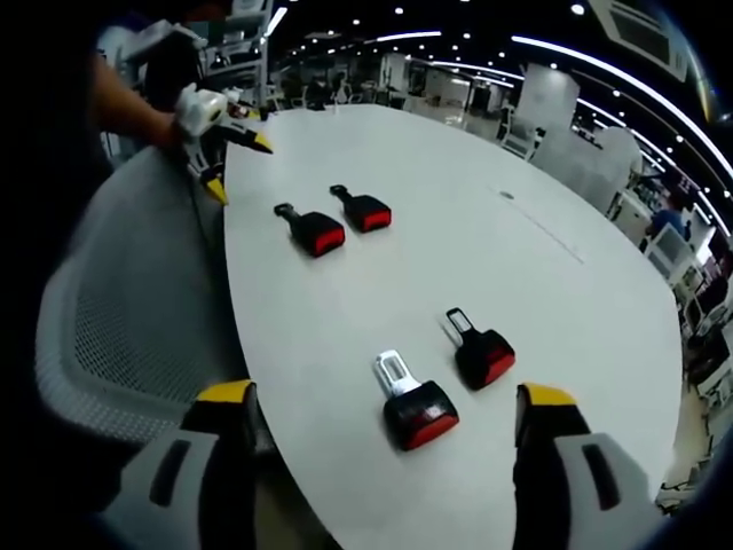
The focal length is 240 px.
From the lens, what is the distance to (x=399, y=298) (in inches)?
10.67

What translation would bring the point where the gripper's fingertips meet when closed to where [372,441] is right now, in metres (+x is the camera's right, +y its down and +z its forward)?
(-0.005, 0.068, 0.040)

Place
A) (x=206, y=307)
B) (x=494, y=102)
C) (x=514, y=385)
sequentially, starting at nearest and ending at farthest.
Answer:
(x=514, y=385) < (x=206, y=307) < (x=494, y=102)

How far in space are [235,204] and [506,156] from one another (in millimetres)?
1027

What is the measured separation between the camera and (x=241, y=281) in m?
0.27

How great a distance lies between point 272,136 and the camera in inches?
29.14

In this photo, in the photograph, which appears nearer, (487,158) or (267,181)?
(267,181)

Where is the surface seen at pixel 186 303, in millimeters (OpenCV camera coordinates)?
(-218, 25, 219)

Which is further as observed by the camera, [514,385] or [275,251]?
[275,251]

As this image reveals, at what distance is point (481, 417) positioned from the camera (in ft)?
0.60

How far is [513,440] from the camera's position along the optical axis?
0.535ft

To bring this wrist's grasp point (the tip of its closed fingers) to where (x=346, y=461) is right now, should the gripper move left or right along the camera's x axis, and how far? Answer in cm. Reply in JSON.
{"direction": "left", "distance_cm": 2.6}

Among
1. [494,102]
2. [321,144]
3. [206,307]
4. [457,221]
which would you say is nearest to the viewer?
[206,307]

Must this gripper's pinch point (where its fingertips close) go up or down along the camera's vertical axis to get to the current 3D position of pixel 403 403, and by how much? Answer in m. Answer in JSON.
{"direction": "down", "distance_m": 0.032}

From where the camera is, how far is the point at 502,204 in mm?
476

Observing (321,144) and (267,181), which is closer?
(267,181)

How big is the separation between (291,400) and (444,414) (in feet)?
0.42

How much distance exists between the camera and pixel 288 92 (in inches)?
130.27

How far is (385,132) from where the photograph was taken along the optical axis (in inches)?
32.49

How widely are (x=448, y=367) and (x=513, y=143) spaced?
9.966 ft

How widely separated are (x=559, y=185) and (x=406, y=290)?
96.2 centimetres

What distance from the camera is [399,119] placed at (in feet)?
3.56

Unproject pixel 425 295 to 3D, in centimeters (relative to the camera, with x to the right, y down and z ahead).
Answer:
(6.0, 1.6, 27.7)

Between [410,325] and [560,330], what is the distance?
216 mm

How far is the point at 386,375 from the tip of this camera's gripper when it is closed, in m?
0.08

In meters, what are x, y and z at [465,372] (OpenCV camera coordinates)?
(0.087, 0.088, 0.208)

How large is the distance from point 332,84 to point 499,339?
5123mm
